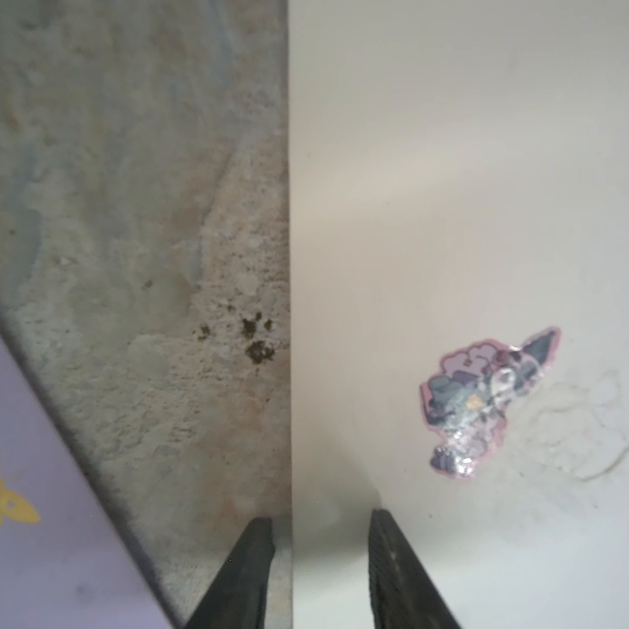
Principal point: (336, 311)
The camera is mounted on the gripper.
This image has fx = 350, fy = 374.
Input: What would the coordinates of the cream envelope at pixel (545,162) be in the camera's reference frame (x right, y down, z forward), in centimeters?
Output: [4.6, -3.3, 7.1]
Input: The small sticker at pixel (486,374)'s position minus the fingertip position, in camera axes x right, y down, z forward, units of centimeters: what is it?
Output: [4.0, -4.2, -1.1]
